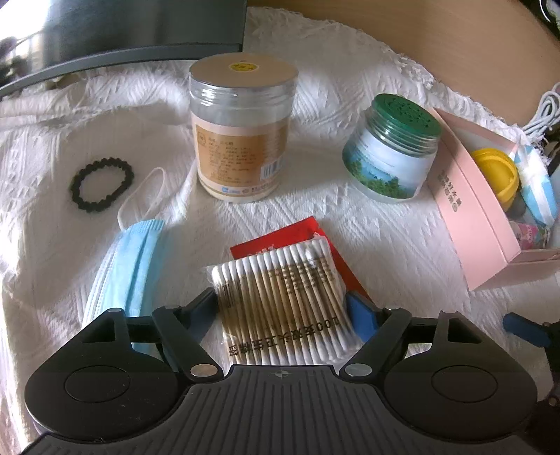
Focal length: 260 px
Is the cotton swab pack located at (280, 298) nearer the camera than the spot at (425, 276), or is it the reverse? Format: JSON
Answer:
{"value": "cotton swab pack located at (280, 298)"}
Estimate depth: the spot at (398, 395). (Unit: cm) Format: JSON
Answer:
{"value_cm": 5.0}
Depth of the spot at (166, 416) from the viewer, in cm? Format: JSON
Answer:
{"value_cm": 4.4}
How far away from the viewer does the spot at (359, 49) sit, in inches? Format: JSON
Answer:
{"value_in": 10.1}
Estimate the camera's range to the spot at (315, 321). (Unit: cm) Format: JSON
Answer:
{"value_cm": 11.8}
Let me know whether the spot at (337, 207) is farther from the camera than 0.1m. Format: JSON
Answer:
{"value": true}
